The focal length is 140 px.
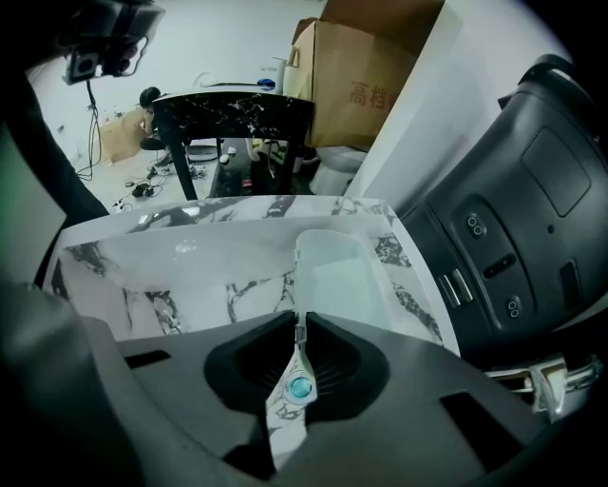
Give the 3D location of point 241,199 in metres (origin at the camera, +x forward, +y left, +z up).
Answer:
(0.119, 0.055, 0.037)

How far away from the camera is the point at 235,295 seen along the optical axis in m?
0.224

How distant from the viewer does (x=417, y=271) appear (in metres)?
0.129

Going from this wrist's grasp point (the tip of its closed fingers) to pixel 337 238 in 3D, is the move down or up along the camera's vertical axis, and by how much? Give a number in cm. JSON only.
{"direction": "up", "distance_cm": 5.6}

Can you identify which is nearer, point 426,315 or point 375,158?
point 426,315

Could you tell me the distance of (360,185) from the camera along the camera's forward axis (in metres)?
0.521

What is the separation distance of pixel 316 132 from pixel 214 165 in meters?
1.435

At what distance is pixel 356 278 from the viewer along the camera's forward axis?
153 mm

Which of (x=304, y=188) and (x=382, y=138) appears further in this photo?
(x=304, y=188)

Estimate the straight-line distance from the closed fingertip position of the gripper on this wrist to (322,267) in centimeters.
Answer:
5.7

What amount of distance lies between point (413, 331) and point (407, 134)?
499 millimetres

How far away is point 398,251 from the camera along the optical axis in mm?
147

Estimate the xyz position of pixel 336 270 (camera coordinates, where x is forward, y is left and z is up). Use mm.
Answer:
(153, -36, -33)

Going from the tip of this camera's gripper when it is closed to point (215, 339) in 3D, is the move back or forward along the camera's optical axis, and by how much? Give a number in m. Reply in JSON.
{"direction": "back", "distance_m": 0.050}

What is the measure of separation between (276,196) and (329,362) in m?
0.141

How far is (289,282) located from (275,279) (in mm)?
26

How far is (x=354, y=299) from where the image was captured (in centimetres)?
14.4

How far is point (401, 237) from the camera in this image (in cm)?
15.1

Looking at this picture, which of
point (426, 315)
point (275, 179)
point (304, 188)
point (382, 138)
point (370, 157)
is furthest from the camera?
point (304, 188)

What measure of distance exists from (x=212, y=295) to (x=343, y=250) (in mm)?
223

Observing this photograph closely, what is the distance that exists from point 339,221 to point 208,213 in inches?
4.83

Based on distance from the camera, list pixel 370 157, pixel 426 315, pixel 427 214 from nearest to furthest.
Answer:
pixel 426 315
pixel 427 214
pixel 370 157

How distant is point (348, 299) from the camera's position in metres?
0.144

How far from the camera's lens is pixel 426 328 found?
11.1 cm

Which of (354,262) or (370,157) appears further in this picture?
(370,157)

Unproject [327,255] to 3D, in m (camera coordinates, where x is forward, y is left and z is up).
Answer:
(0.152, -0.025, -0.016)

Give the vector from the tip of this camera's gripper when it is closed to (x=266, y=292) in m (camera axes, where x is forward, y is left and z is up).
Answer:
(0.135, 0.059, -0.039)
